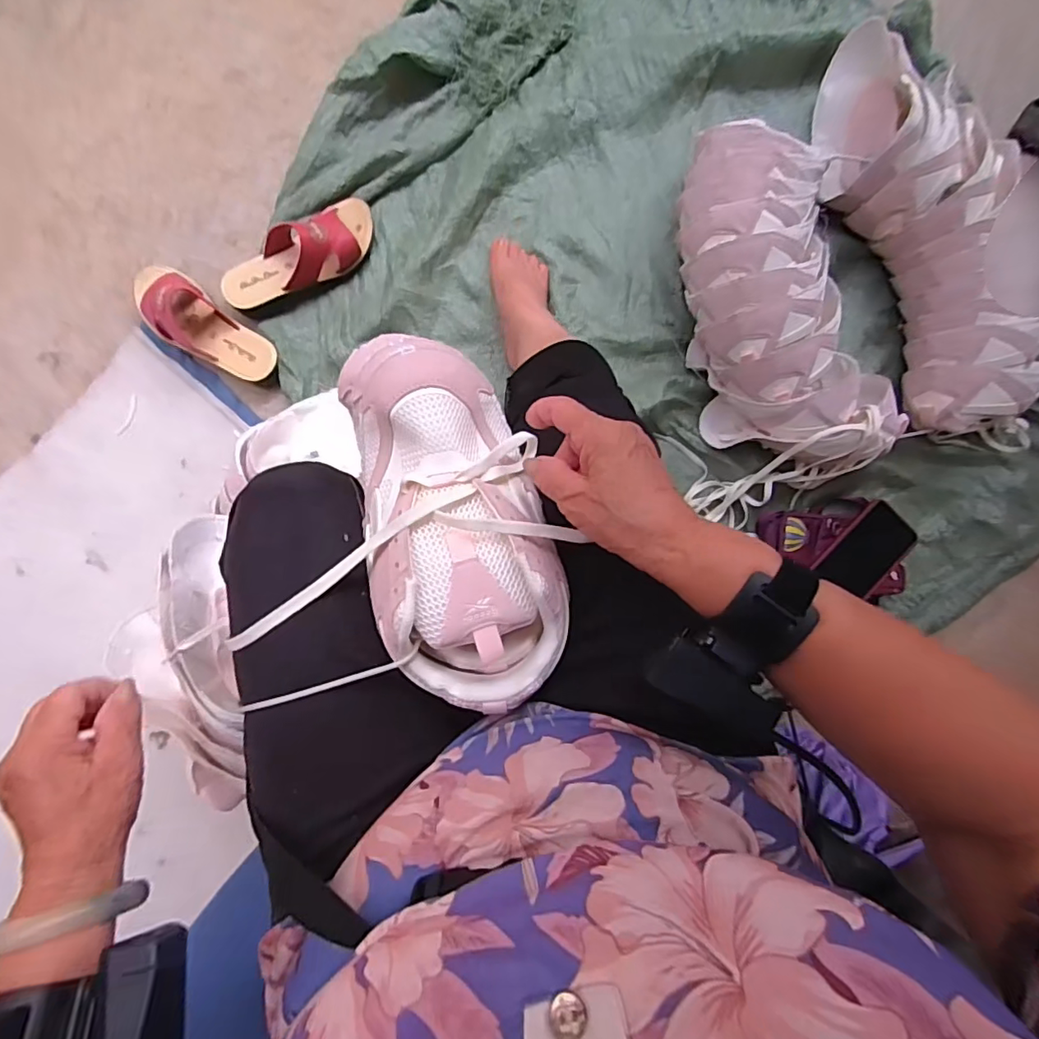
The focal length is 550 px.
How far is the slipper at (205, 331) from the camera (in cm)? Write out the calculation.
Edge pixels: (136, 277), (266, 380)
Real span across the view ≈ 22.6 cm
Span in pixels = √((266 − 136)² + (380 − 277)²) = 166 px
Distance from the camera = focal length × real span / span in pixels = 550 × 22.6 / 166 = 74.9 cm
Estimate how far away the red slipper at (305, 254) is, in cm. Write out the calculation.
Edge pixels: (220, 284), (373, 227)
Real span across the view ≈ 22.4 cm
Span in pixels = √((373 − 220)² + (284 − 227)²) = 163 px
Distance from the camera = focal length × real span / span in pixels = 550 × 22.4 / 163 = 75.6 cm
